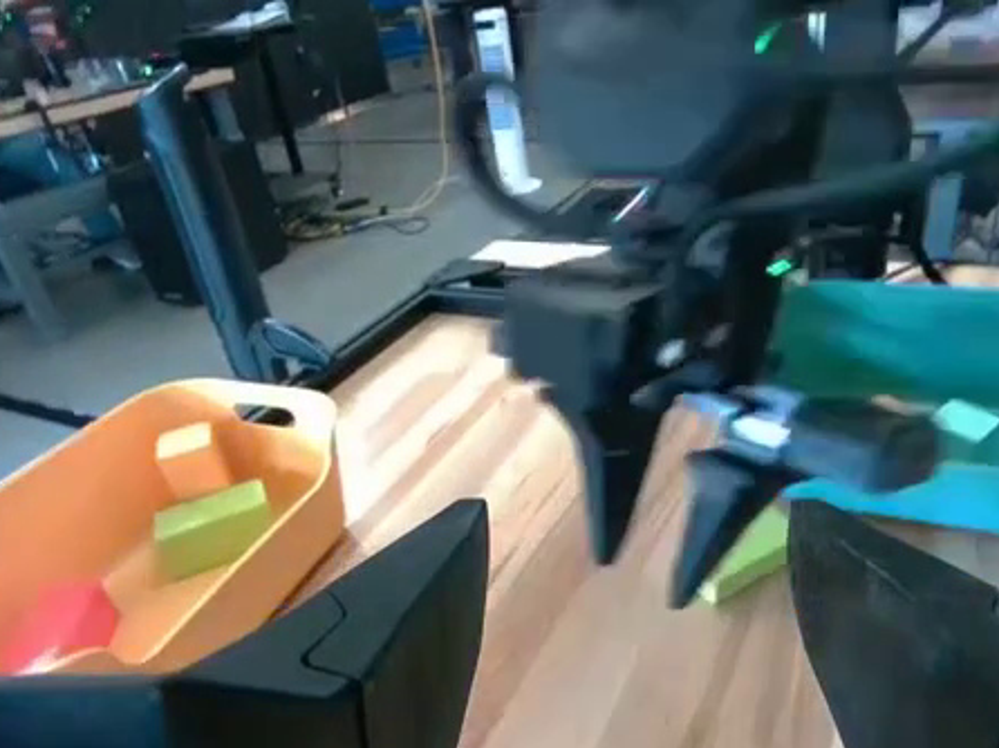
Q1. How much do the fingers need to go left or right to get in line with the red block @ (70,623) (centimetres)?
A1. left: 25.4 centimetres

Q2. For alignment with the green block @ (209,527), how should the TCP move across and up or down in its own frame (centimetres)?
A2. left: 21.6 centimetres, down: 14.3 centimetres

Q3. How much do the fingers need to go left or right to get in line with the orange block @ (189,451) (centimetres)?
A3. left: 23.1 centimetres

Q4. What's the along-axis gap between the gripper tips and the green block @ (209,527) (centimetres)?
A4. 25.6 centimetres

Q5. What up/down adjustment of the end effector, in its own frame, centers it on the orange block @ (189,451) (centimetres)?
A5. down: 10.6 centimetres

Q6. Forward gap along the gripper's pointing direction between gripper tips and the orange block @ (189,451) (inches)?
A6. 10.9 inches

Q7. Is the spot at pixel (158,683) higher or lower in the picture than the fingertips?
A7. lower

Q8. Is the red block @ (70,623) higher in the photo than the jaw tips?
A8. no

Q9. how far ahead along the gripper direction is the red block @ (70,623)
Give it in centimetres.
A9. 19.0 centimetres

